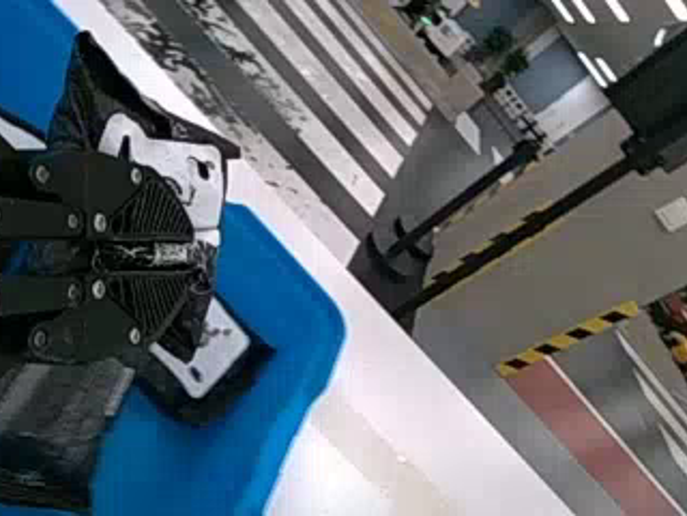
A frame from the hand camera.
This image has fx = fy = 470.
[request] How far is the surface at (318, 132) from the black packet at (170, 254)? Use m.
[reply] 2.71
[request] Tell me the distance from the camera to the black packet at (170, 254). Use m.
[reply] 0.17
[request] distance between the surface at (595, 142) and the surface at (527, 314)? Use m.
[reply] 0.97
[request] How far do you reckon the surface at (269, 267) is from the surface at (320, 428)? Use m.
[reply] 0.14
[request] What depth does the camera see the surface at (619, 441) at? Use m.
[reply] 3.58
